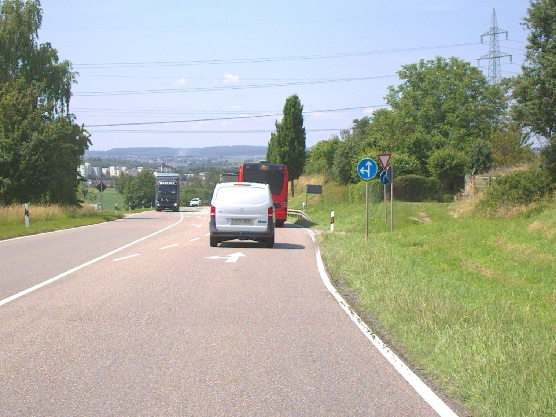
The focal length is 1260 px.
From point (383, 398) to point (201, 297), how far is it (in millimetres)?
9113

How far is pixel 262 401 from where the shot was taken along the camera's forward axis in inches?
363

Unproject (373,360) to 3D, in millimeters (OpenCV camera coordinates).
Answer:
(880, 1391, 11606)

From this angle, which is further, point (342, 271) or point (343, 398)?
point (342, 271)

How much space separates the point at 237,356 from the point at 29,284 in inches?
375

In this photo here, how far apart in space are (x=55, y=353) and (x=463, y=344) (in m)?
3.82

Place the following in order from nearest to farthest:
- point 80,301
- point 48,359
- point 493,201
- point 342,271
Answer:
1. point 48,359
2. point 80,301
3. point 342,271
4. point 493,201

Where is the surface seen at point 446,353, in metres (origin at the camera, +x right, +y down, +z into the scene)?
(1.54, 1.32, 11.52)

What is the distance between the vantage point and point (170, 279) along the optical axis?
22.0 m

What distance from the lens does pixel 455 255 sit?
29.2 m

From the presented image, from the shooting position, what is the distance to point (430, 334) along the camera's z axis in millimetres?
12728

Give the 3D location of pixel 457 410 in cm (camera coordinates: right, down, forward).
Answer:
(128, 143, 897)

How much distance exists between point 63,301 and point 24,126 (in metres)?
56.4

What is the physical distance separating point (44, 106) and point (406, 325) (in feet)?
204

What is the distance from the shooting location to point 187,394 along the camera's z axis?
9505 mm

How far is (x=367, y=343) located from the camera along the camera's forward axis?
42.9 feet

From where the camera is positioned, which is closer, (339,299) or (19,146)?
(339,299)

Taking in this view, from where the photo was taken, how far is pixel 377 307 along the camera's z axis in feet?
57.5

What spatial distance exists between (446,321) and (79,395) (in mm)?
4948

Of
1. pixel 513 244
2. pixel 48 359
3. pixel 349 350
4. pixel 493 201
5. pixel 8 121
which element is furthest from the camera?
pixel 8 121

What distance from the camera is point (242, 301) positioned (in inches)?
699

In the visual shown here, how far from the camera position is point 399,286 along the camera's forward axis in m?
18.6
